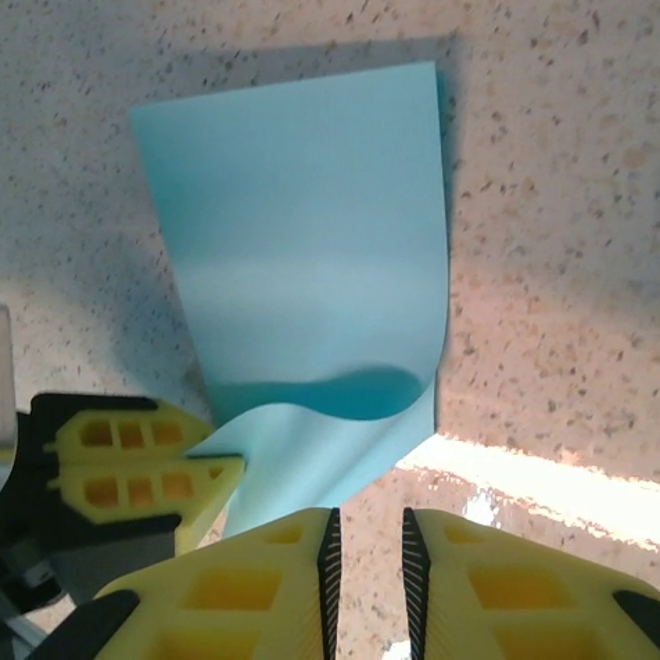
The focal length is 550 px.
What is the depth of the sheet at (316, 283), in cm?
17.5
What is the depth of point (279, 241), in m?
0.179
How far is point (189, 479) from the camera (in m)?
0.180
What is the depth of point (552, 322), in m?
0.139
